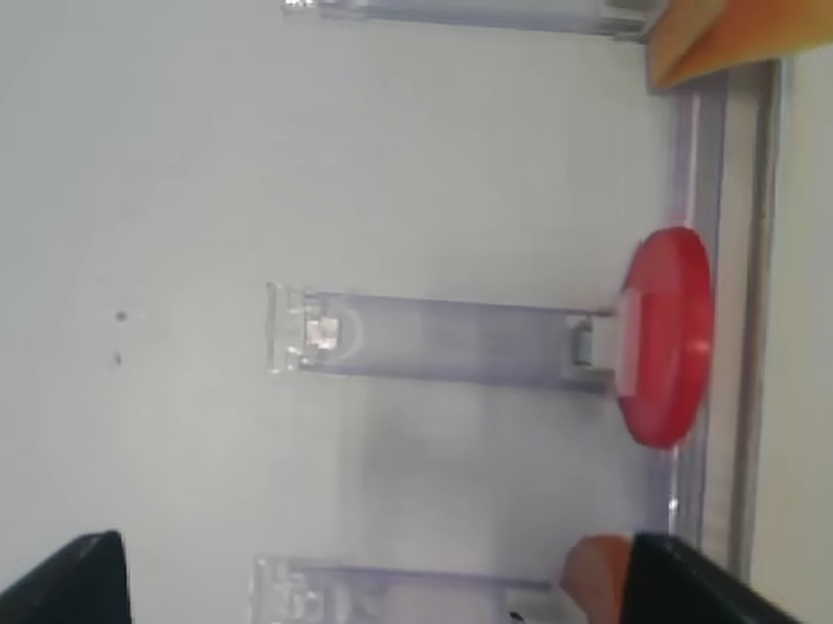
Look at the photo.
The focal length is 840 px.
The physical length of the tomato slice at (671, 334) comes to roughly 8cm.
